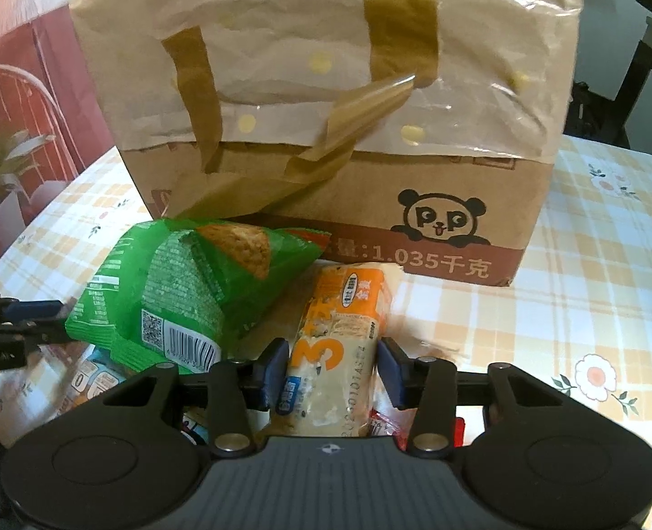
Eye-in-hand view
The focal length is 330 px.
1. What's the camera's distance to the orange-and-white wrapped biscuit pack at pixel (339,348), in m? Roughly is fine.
0.13 m
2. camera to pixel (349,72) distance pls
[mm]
129 mm
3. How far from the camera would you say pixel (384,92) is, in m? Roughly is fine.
0.11 m
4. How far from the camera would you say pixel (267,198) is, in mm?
186 mm
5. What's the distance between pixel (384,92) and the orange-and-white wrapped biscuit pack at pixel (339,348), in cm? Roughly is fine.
10 cm
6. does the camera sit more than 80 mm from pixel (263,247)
yes
